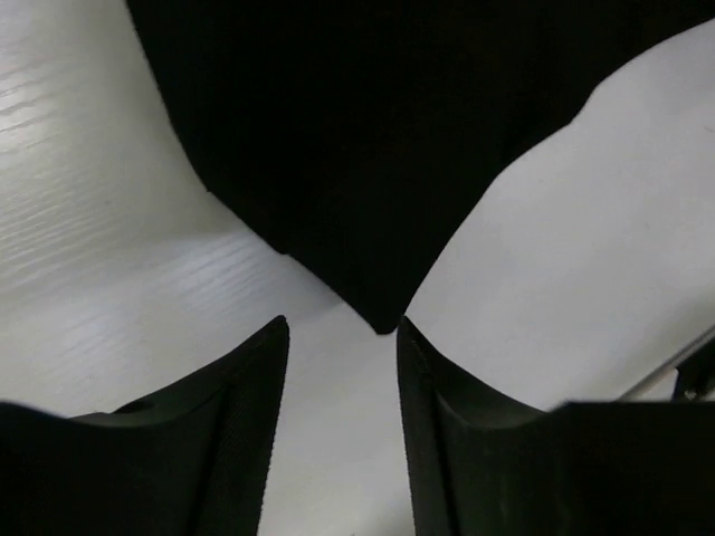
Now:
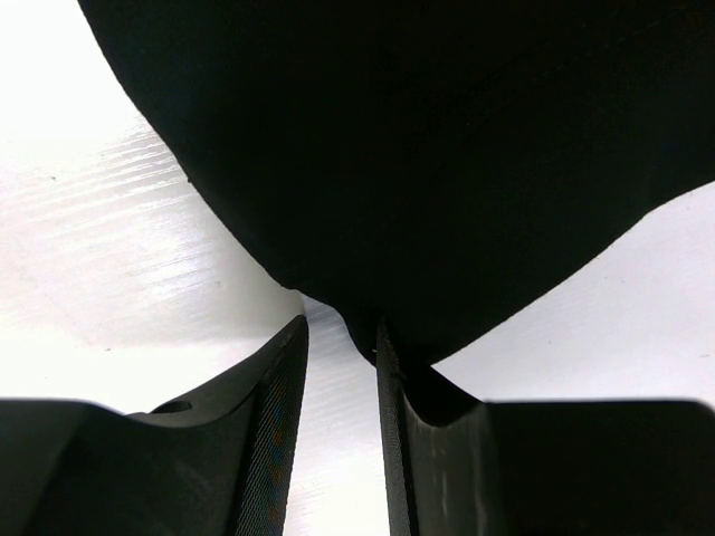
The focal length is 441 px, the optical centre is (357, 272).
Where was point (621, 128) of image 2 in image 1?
[476, 119]
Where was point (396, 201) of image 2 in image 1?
[348, 185]
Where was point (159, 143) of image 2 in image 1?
[185, 165]
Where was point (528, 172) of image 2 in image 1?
[428, 154]
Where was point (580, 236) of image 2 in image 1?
[468, 193]
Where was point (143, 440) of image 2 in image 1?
on the gripper
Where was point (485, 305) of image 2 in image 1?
[417, 253]
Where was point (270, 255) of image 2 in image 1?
[269, 236]
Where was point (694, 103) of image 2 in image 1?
[512, 99]
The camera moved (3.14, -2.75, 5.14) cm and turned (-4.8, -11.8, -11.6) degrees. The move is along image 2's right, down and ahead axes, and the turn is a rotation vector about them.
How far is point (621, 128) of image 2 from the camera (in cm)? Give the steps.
Same point in image 1: (476, 119)
Lens distortion: small
Corrected for the turn = (476, 119) rotated by (4.8, 11.8, 11.6) degrees = (624, 101)
Disparity in y = 101 - 128 = -27 px
Pixels from centre = 101 - 272 = -171 px
Depth = (focal length * move down - pixels from centre * move ahead) / disparity = (441 * (-2.75) - (-171) * 5.14) / (-27) = (-1212.75 - (-878.94)) / (-27) = -333.81 / (-27) = 12.4 cm
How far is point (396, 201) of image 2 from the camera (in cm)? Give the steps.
Same point in image 1: (348, 185)
Lens distortion: small
Corrected for the turn = (348, 185) rotated by (4.8, 11.8, 11.6) degrees = (462, 153)
Disparity in x = 462 - 396 = 66 px
Pixels from centre = 462 - 357 = 105 px
Depth = (focal length * move right - pixels from centre * move ahead) / disparity = (441 * 3.14 - 105 * 5.14) / 66 = (1384.74 - 539.7) / 66 = 845.04 / 66 = 12.8 cm
